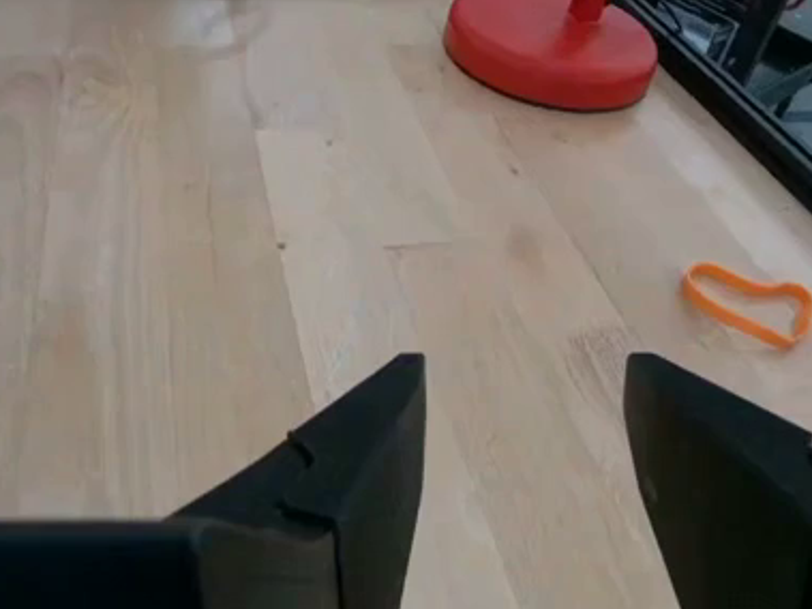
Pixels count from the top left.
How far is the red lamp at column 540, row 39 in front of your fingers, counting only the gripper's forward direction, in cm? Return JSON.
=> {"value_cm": 37.1}
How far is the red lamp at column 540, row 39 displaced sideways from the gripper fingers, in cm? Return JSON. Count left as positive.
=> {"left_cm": -4.3}
